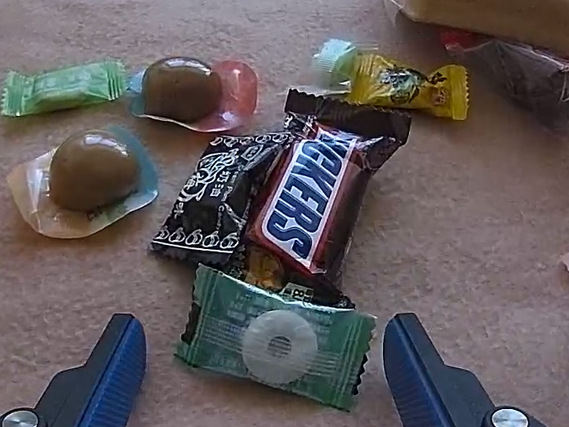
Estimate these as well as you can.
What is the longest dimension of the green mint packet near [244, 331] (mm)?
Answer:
45mm or so.
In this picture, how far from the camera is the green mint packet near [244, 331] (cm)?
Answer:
I'd estimate 11.8cm.
